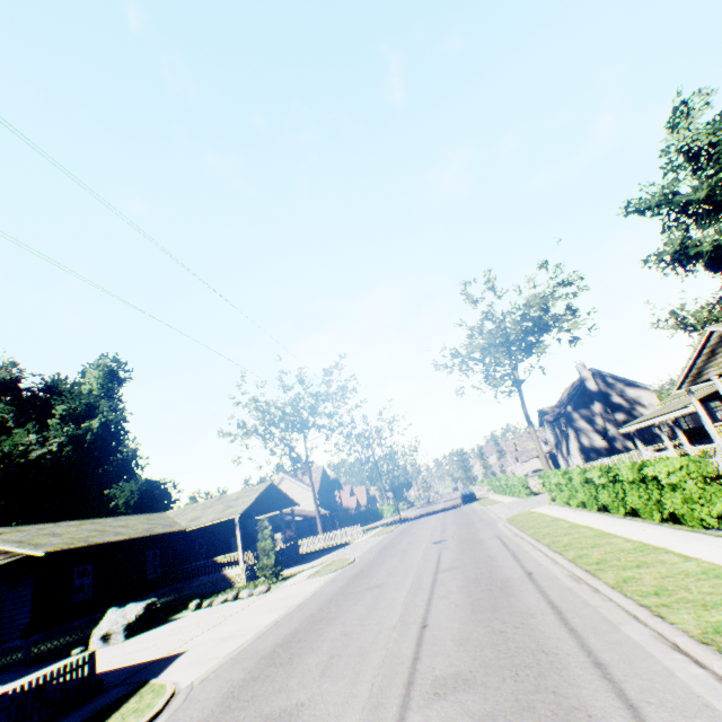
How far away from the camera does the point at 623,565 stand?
26.2 ft

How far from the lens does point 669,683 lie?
4.15m

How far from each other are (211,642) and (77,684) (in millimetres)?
3429

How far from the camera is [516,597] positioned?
322 inches

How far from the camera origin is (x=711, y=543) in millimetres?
7938

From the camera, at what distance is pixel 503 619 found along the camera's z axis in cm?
713

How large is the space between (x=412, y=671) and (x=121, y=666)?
11214mm

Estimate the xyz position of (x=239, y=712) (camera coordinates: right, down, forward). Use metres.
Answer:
(-2.10, 6.10, 6.27)

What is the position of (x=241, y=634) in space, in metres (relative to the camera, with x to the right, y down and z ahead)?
(-3.71, 8.53, 11.26)

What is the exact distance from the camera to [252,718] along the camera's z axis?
5945 mm

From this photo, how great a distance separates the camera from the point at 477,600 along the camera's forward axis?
863cm

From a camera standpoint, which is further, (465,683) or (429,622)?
(429,622)

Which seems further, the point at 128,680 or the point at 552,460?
the point at 552,460

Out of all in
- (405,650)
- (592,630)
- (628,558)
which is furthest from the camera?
(628,558)

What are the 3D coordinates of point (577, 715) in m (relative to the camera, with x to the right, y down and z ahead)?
(2.41, 3.95, 4.02)

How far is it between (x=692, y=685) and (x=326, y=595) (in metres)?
12.2

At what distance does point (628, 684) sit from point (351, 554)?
22.6m

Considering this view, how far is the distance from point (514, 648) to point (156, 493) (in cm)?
7755

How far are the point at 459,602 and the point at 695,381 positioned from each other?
2206cm

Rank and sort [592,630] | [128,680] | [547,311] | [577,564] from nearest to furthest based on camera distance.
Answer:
1. [592,630]
2. [577,564]
3. [128,680]
4. [547,311]

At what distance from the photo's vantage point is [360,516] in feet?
217

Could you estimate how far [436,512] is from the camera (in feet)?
145
